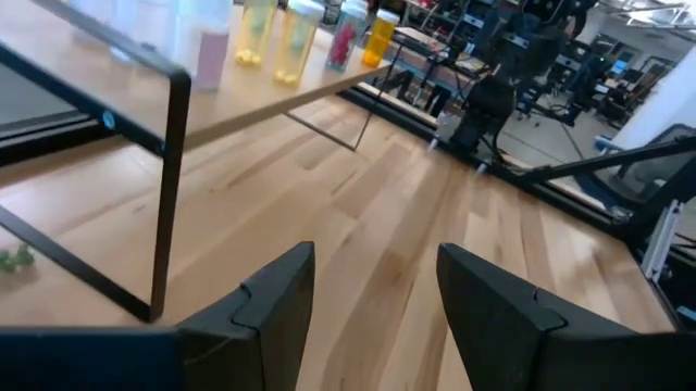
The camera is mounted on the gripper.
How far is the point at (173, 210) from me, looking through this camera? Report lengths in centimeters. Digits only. 18.5
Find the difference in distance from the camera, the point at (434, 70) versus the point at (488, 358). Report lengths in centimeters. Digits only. 163.9
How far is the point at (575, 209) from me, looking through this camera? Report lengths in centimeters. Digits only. 68.3
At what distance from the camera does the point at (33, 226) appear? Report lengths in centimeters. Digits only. 26.3
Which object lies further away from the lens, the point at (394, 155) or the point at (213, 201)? point at (394, 155)
